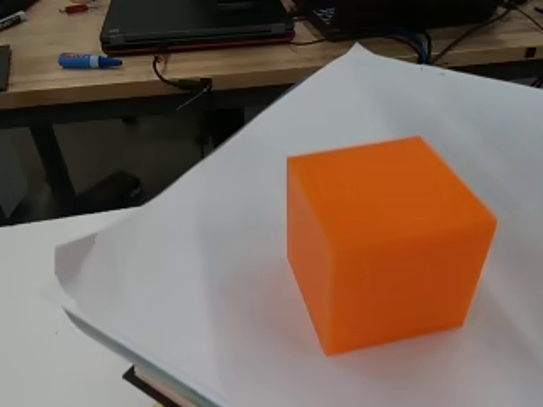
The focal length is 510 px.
Length of the straight line joining pixel [258, 216] and pixel [133, 289]?
[A] 4.9 centimeters [B] 8.7 centimeters
Answer: A
pixel [223, 105] or pixel [133, 289] nearer to camera
[A] pixel [133, 289] [B] pixel [223, 105]
Answer: A
Compute the norm of the vector from pixel [106, 133] to pixel [223, 105].
[A] 134.0 centimeters [B] 25.2 centimeters [C] 76.7 centimeters [D] 44.0 centimeters
Answer: A
What distance separates pixel [100, 350] from pixel [330, 216]?
[A] 56.4 centimeters [B] 26.5 centimeters
Answer: B
Which is farther away in this picture, pixel [330, 216] or pixel [258, 216]?
[A] pixel [330, 216] [B] pixel [258, 216]
Answer: B
Tell me the distance from the viewpoint to pixel [99, 267].
[A] 22.9 centimeters [B] 16.1 centimeters [C] 11.2 centimeters
Answer: B
Which sits further from the lens, pixel [106, 133] or pixel [100, 350]?
[A] pixel [106, 133] [B] pixel [100, 350]
Answer: A
